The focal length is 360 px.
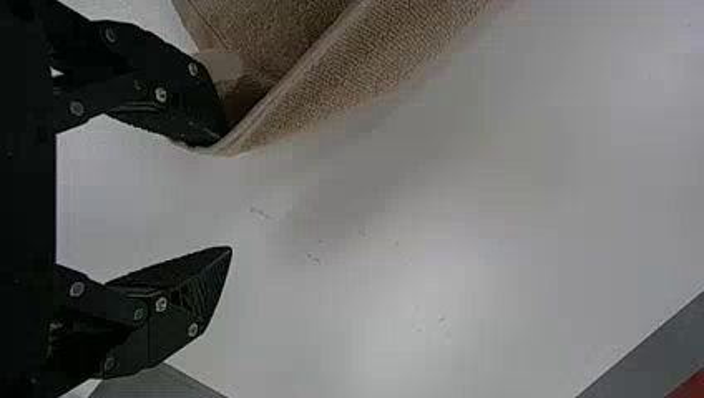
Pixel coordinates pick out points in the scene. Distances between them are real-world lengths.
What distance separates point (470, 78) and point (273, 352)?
0.239 m

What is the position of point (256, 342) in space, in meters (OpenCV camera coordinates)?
(-0.075, 0.108, 0.268)

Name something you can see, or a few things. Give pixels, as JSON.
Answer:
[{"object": "towel", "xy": [366, 75]}]

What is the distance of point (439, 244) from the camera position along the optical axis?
0.259m

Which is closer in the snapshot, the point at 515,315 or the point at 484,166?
the point at 484,166

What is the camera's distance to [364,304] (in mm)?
268

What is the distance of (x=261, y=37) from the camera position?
194mm

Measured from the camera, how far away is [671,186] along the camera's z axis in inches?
10.45

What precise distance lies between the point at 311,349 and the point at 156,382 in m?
0.118

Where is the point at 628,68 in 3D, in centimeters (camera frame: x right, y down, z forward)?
(17.8, -8.5, 23.4)

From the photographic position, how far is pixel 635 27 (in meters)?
0.226

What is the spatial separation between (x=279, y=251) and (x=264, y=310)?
0.049 metres

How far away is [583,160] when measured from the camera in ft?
0.823

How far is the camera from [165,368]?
0.266 m

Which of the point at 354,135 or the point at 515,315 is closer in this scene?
the point at 354,135

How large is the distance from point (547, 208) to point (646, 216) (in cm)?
8.3

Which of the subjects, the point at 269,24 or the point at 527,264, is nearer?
the point at 269,24

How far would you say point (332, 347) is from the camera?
0.277m
